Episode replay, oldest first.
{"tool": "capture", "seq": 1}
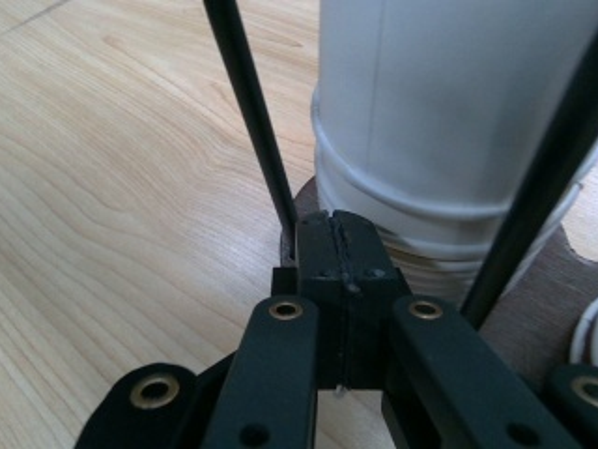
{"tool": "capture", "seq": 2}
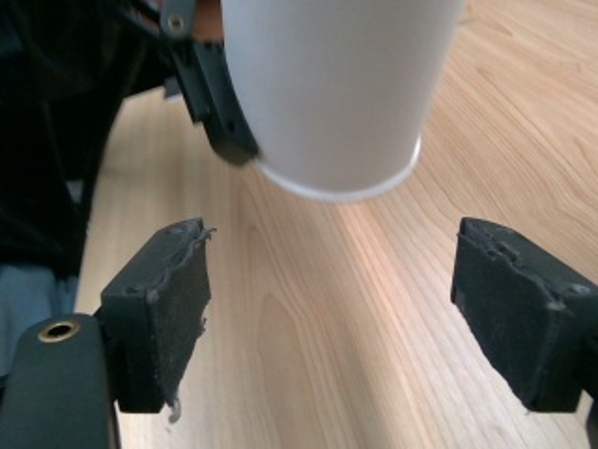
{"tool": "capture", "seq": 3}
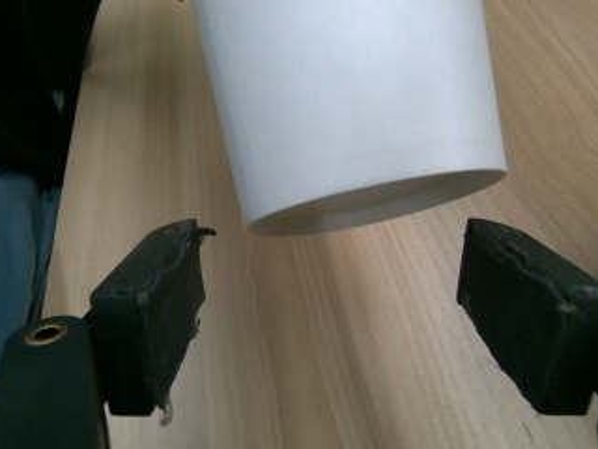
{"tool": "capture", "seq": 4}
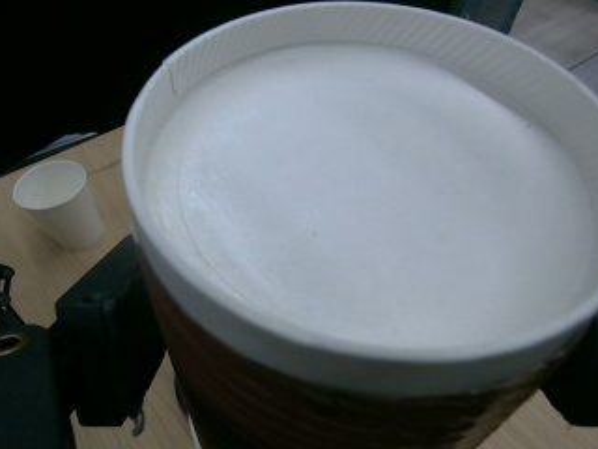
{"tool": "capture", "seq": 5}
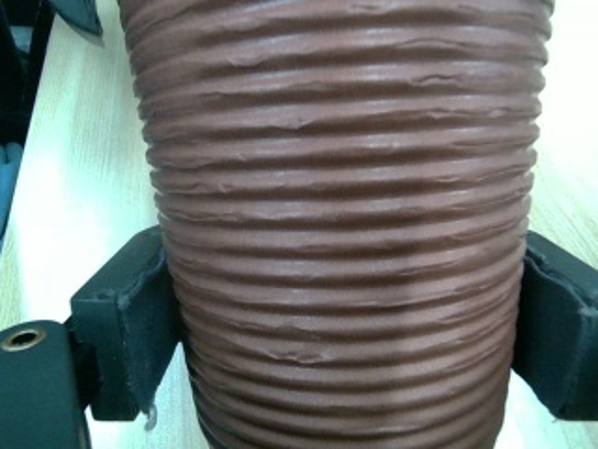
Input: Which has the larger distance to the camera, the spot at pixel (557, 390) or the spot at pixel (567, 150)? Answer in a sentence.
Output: I think the spot at pixel (567, 150).
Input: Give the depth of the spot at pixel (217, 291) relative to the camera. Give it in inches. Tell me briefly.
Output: Roughly 2.4 inches from the viewpoint.
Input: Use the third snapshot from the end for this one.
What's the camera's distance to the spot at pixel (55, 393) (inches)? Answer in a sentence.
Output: I'd say 2.0 inches.
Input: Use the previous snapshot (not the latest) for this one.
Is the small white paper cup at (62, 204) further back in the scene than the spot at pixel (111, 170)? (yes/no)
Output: No
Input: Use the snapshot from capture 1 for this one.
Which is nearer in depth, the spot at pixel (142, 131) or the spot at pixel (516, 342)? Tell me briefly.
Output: the spot at pixel (516, 342)
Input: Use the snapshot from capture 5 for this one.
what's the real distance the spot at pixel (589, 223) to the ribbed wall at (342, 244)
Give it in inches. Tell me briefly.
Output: approx 7.5 inches
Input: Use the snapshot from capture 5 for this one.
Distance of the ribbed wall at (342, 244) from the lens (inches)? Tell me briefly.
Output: 2.1 inches.
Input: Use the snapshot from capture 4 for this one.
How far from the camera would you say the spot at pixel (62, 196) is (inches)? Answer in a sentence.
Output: It's about 19.1 inches away.
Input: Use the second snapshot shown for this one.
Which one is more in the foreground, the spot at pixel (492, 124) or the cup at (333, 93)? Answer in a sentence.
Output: It looks like the cup at (333, 93) is nearer.
